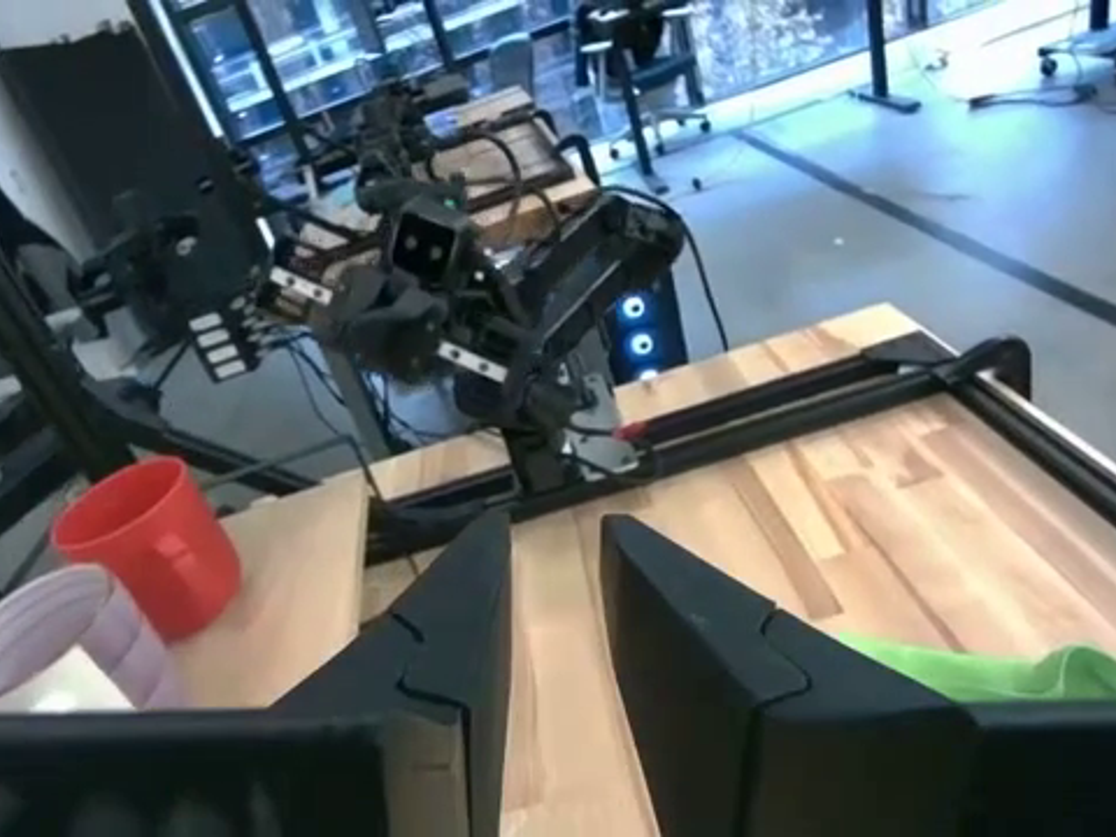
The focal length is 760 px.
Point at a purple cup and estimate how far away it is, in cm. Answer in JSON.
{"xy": [52, 626], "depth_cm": 38.2}
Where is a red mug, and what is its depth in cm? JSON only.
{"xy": [140, 526], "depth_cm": 42.7}
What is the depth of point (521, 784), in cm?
48.2
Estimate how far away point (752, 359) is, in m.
0.820
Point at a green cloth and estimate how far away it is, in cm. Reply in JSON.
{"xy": [1075, 675], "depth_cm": 38.8}
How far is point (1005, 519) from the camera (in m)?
0.534
